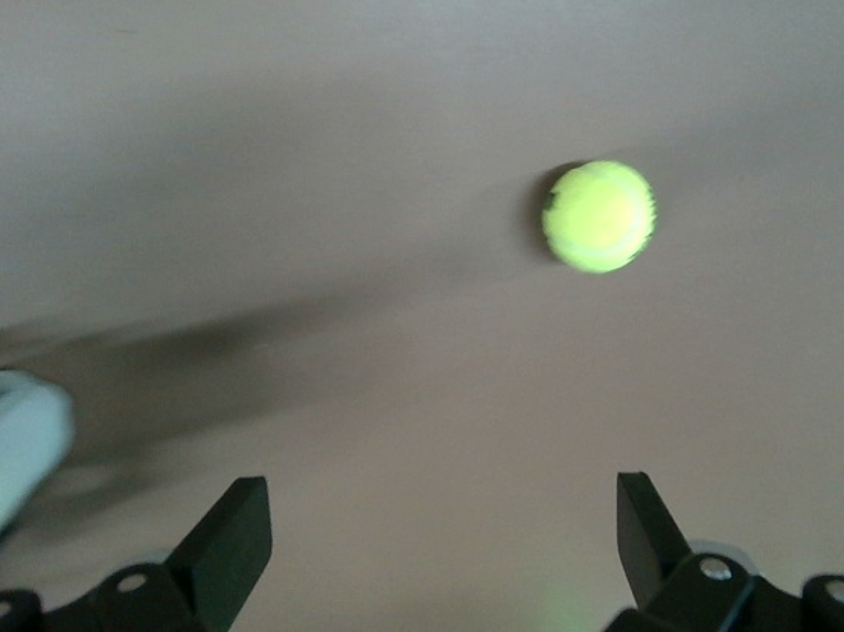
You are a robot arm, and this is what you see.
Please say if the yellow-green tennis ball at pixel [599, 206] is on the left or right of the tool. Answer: For the yellow-green tennis ball at pixel [599, 206], it's right.
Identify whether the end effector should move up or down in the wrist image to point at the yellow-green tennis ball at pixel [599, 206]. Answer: In the picture, up.
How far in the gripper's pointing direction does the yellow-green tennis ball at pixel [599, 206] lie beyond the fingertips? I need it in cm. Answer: 17.7 cm more.
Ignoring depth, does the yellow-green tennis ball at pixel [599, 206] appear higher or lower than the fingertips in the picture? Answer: The yellow-green tennis ball at pixel [599, 206] is higher in the picture.
